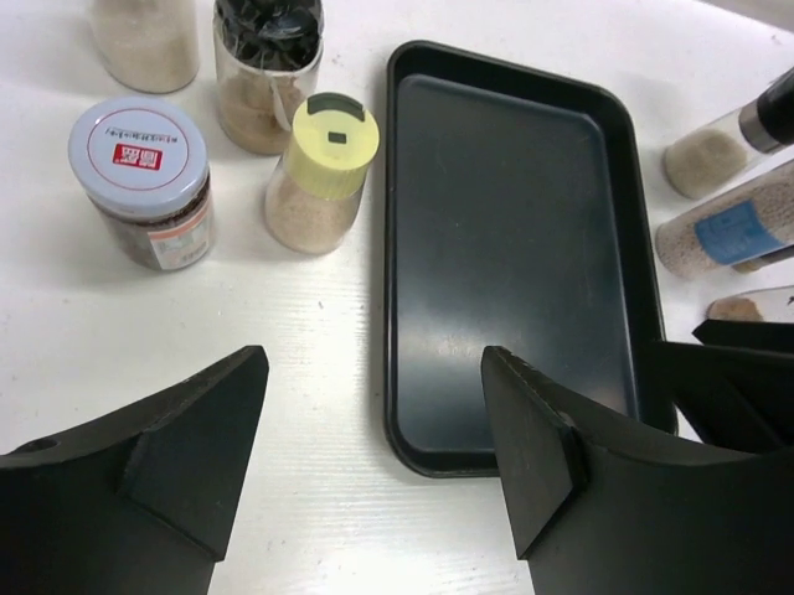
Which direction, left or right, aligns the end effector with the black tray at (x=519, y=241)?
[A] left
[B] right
B
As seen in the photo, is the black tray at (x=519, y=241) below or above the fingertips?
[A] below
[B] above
B
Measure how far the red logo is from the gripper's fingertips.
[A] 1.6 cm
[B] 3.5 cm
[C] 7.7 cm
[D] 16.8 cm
D
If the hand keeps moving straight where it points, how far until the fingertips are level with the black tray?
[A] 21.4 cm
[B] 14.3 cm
A
